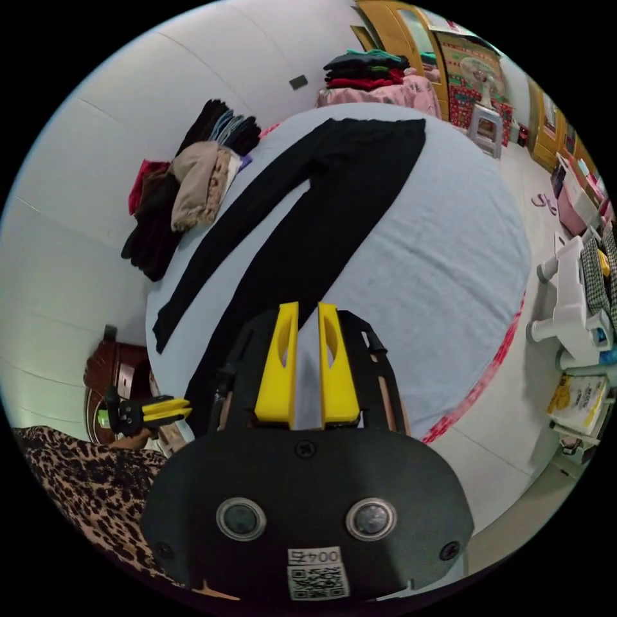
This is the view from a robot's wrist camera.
In this picture, how far from the camera is the spot at pixel (x=272, y=216) (centimetres)?
Answer:
42.3 centimeters
Estimate the real-world distance between the spot at pixel (x=272, y=216) and the spot at pixel (x=269, y=176). In centimetres, please.
Answer:
19.1 centimeters
How far is the spot at pixel (x=192, y=276) from me, looking through this camera (centimetres)?
Answer:
51.9 centimeters
